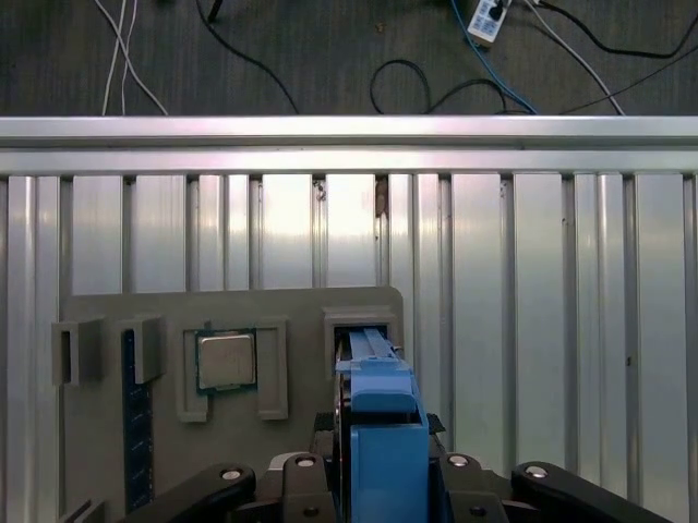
What's the range from the camera to the blue strip at x=130, y=414?
Estimated at 24.2 centimeters.
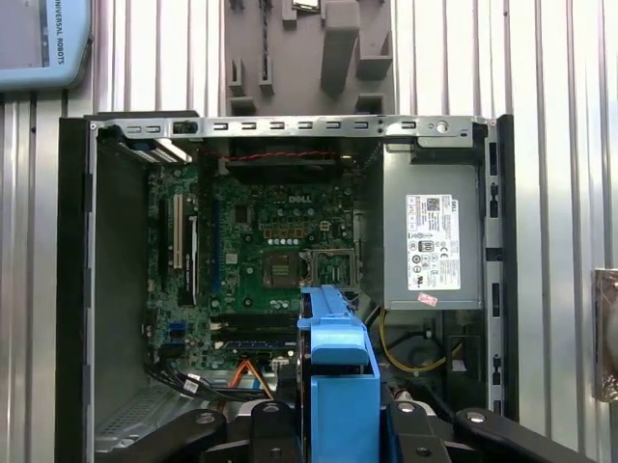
What's the range from the camera to the power supply at x=432, y=242?
Estimated at 31.1 centimeters.
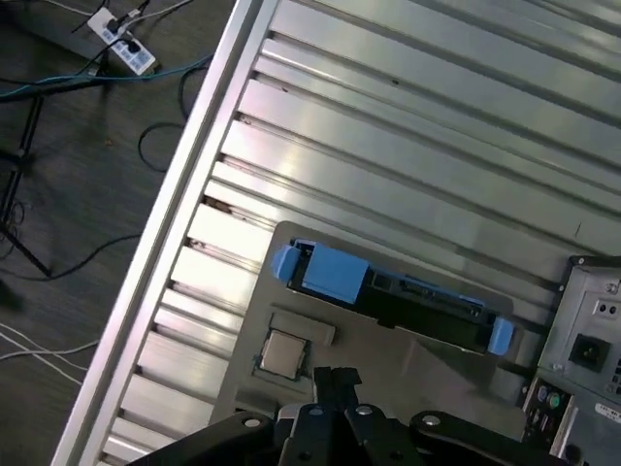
What's the range from the camera to the grey fixture at x=428, y=359?
Estimated at 32.8 centimeters.
